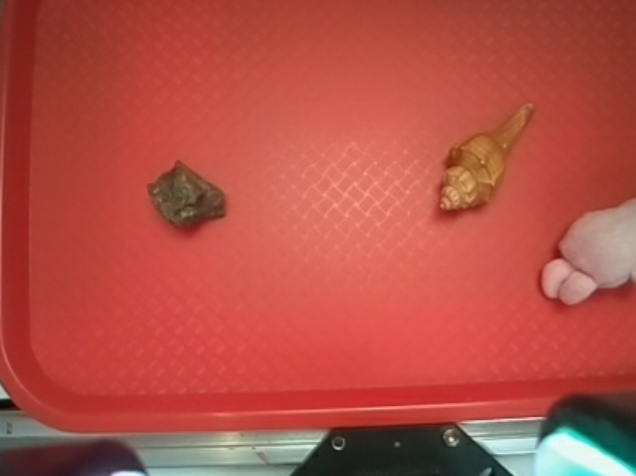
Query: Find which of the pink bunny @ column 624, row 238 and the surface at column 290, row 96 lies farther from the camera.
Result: the surface at column 290, row 96
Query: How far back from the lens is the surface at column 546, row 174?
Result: 29.0 cm
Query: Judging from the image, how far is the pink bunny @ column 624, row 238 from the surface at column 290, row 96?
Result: 19.7 cm
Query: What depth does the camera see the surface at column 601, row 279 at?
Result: 24.9 cm
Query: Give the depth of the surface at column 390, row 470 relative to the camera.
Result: 24.9 cm
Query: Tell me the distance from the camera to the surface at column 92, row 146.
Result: 30.5 cm
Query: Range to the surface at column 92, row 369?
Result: 28.3 cm
